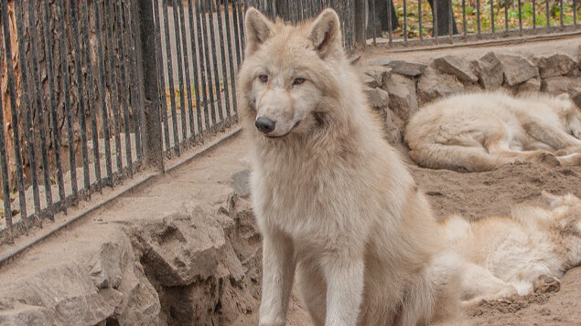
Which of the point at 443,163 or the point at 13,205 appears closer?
the point at 13,205

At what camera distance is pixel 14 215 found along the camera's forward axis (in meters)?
4.60

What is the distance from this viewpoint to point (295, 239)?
4576mm

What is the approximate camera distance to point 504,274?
6511 mm

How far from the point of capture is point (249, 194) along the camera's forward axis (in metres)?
6.12

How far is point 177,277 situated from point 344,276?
936 mm

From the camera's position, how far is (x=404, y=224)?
486 cm

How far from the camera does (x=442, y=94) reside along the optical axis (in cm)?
992

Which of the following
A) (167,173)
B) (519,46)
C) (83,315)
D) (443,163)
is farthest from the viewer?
(519,46)

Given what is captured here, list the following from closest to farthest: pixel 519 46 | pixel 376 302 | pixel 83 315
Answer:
1. pixel 83 315
2. pixel 376 302
3. pixel 519 46

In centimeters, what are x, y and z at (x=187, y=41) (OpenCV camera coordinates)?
(-75, -88, 677)

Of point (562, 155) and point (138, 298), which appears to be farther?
point (562, 155)

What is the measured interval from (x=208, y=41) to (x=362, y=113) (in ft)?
8.08

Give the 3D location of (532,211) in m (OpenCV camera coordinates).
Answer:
(1.88, 0.38, 7.00)

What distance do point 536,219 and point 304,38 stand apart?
121 inches

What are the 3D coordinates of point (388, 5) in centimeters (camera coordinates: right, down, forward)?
(115, -186, 1075)

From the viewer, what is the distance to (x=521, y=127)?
946 centimetres

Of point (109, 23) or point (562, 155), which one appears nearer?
point (109, 23)

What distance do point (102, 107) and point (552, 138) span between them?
5668mm

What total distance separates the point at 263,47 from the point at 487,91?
18.9 feet

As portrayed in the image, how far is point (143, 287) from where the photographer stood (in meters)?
4.50

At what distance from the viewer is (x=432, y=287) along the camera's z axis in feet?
16.0

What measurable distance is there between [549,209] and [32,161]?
171 inches
